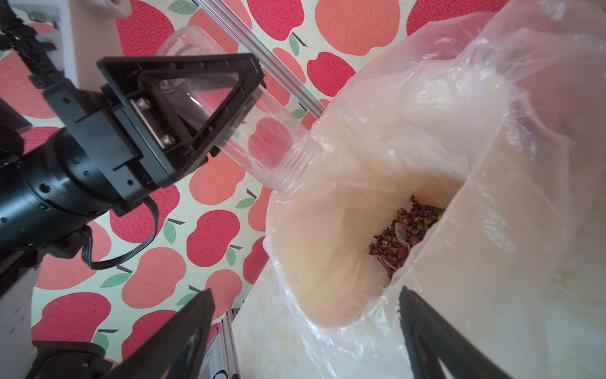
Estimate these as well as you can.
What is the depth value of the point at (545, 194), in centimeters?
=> 9.5 centimeters.
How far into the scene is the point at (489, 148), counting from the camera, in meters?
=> 0.111 meters.
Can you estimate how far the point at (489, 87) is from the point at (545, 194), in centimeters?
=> 7.2 centimeters.
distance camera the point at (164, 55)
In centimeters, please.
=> 10.6 centimeters.
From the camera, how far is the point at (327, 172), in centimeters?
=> 29.0 centimeters.
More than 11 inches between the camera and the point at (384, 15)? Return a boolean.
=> True
